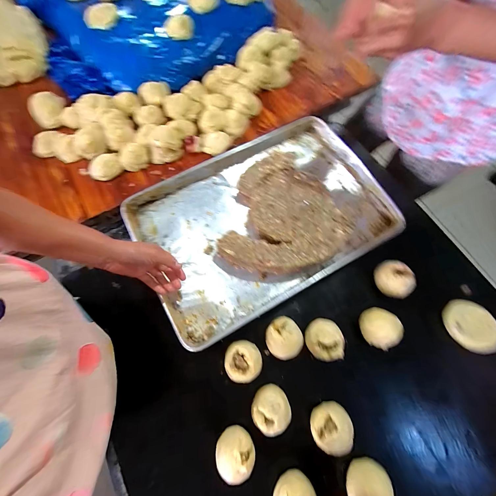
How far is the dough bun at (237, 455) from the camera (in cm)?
42.9
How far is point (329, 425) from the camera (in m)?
0.420
